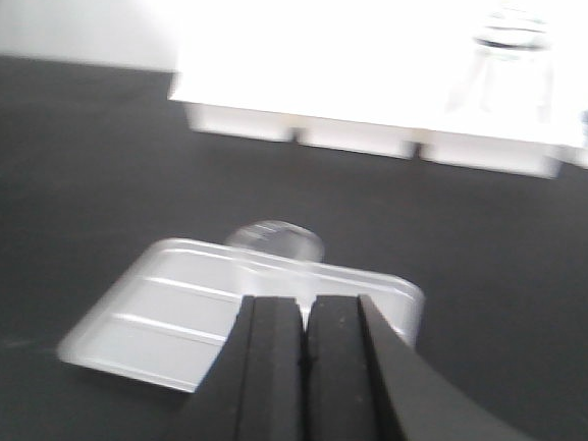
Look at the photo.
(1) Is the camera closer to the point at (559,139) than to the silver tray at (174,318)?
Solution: no
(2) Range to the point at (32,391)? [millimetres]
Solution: approximately 355mm
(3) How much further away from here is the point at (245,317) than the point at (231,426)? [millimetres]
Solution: approximately 31mm
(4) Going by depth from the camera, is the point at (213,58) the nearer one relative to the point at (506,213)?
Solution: no
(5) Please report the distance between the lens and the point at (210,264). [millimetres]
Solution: approximately 451mm
